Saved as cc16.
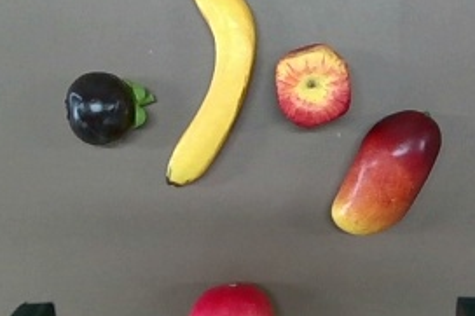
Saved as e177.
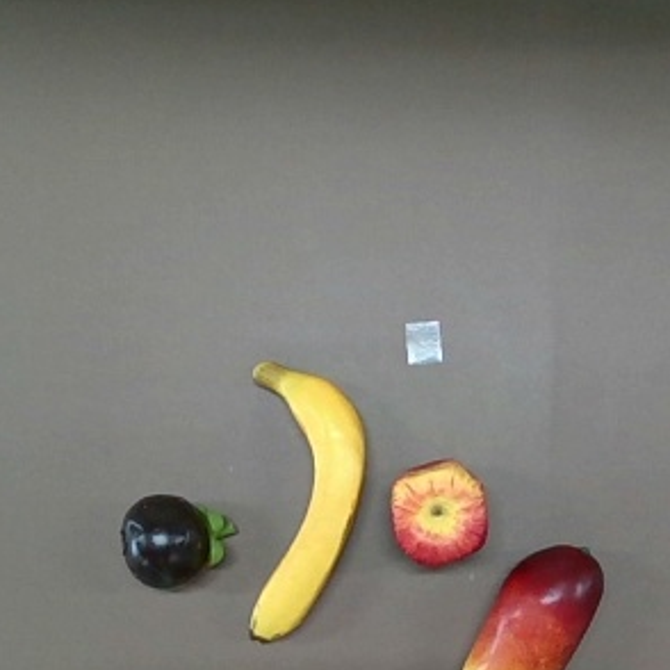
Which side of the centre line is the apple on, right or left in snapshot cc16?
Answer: right
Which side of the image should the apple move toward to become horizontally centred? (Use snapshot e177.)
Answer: left
